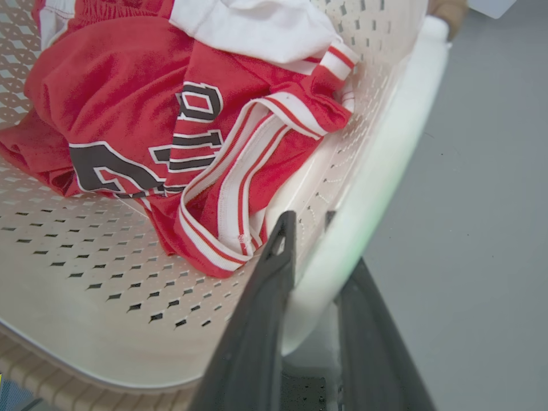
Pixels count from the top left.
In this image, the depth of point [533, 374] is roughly 213 millimetres.
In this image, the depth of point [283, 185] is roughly 216 millimetres.
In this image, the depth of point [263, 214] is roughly 221 millimetres.
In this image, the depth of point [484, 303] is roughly 217 millimetres.
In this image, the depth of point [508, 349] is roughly 216 millimetres.
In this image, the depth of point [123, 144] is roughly 206 millimetres.
